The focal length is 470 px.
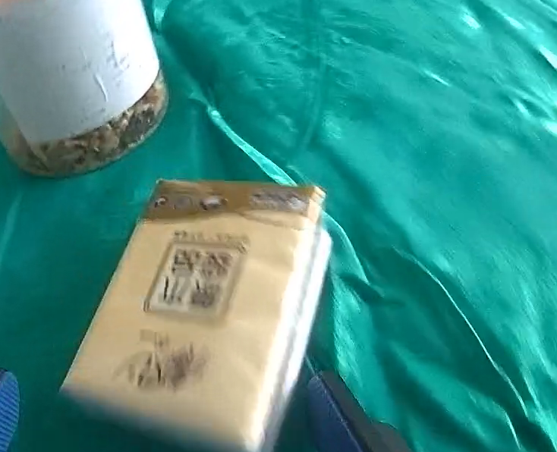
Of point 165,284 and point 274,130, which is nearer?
point 165,284

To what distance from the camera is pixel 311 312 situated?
12.9 cm

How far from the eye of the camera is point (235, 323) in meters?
0.111

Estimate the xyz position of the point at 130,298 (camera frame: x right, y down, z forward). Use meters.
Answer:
(-0.039, 0.019, 0.119)

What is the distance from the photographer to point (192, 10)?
0.875ft

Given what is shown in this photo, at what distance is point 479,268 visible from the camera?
5.94 inches

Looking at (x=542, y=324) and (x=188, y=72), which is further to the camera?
(x=188, y=72)

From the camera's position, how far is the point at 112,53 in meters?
0.162

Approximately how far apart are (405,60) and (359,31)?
0.113 feet

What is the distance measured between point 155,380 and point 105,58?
0.121 metres

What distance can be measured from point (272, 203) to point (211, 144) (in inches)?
2.77

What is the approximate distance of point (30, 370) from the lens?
132mm

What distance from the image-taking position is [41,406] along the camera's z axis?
12.5cm

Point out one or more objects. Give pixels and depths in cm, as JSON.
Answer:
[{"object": "yellow tissue pack", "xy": [202, 311], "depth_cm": 11.4}]

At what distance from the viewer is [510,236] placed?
15.8 cm

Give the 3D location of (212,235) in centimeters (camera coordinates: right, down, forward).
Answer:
(-1.8, 0.3, 12.8)

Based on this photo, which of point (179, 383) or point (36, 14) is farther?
point (36, 14)

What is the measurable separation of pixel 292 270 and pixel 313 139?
0.086 m
